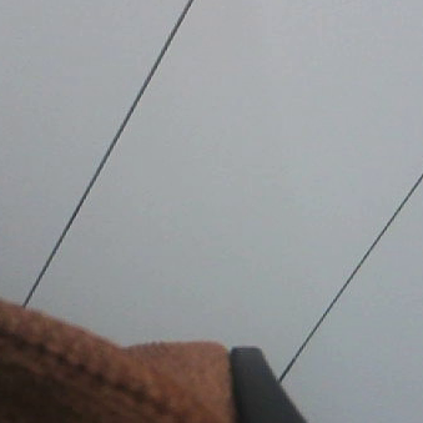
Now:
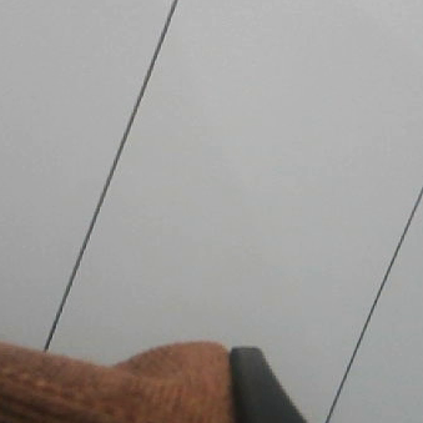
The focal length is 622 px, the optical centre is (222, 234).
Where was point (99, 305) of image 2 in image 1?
[129, 188]
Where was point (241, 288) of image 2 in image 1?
[265, 198]
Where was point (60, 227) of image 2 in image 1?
[104, 107]
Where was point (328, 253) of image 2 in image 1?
[354, 181]
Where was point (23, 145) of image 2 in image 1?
[79, 18]
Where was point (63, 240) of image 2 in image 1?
[104, 120]
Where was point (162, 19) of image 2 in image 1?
out of view
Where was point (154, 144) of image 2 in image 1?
[207, 41]
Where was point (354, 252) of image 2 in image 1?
[380, 184]
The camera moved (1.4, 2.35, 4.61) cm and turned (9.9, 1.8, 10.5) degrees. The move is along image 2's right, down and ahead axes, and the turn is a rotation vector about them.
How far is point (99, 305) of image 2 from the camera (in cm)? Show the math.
In image 1: (129, 188)
Lens distortion: small
Corrected for the turn = (129, 188) rotated by (-9.9, -1.8, -10.5) degrees = (112, 315)
Disparity in x = 112 − 99 = 13 px
Pixels from centre = 112 − 222 = -110 px
Depth = (focal length × move right − pixels from centre × move ahead) ÷ disparity = (622 × 1.4 − (-110) × 4.61) ÷ 13 = (870.8 − (-507.1)) ÷ 13 = 1377.9 ÷ 13 = 106.0 cm
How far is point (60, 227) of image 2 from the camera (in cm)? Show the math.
In image 1: (104, 107)
Lens distortion: small
Corrected for the turn = (104, 107) rotated by (-9.9, -1.8, -10.5) degrees = (75, 240)
Disparity in x = 75 − 60 = 15 px
Pixels from centre = 75 − 222 = -147 px
Depth = (focal length × move right − pixels from centre × move ahead) ÷ disparity = (622 × 1.4 − (-147) × 4.61) ÷ 15 = (870.8 − (-677.67)) ÷ 15 = 1548.47 ÷ 15 = 103.2 cm
